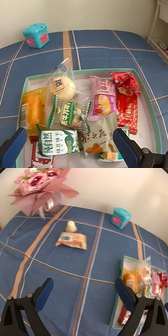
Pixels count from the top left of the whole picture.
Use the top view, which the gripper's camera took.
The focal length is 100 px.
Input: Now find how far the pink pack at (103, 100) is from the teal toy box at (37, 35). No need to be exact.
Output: 12 inches.
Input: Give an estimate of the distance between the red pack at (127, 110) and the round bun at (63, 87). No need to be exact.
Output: 6 inches.
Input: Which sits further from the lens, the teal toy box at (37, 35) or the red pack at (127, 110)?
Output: The teal toy box.
